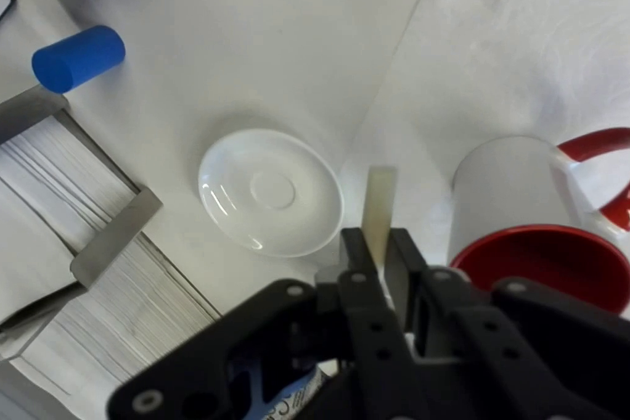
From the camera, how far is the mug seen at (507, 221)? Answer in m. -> 0.22 metres
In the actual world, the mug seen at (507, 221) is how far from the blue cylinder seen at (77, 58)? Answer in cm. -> 27 centimetres
